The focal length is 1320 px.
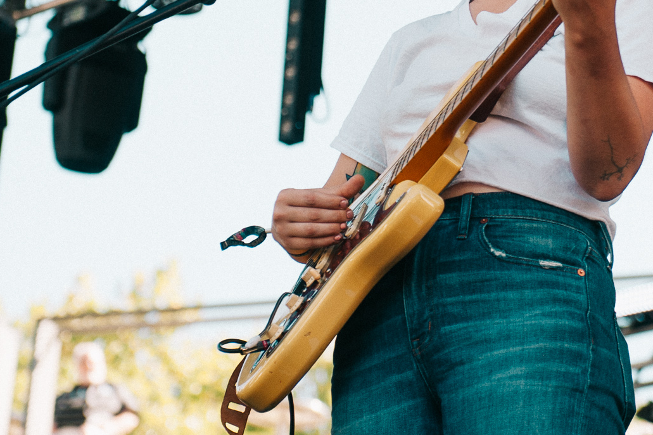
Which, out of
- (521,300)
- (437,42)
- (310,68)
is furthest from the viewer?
(310,68)

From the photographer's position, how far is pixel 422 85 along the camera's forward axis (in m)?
1.86

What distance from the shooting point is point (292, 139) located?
204 inches

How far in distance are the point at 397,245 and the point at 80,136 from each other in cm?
425

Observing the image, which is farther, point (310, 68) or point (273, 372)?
point (310, 68)

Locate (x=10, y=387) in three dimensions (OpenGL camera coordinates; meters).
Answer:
(-2.40, -1.29, -10.04)

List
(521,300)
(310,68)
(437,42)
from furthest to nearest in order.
(310,68) > (437,42) > (521,300)

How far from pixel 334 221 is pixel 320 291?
0.11 metres

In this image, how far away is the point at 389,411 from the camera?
1.66 m

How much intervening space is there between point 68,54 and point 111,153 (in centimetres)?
365

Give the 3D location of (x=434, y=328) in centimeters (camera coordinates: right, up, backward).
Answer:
(13, -14, -163)

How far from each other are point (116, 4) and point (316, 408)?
492 inches

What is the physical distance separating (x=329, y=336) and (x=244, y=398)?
18cm

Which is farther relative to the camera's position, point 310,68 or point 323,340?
point 310,68

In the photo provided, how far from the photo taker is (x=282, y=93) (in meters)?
5.26

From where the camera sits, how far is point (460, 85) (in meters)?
1.74

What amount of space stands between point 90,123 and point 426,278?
4.23 metres

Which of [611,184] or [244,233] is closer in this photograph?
[611,184]

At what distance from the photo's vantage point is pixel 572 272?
1.61m

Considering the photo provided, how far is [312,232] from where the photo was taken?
1.77 meters

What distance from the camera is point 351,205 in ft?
6.12

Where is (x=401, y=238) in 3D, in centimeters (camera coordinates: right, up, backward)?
(9, -2, -162)

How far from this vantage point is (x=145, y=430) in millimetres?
23656
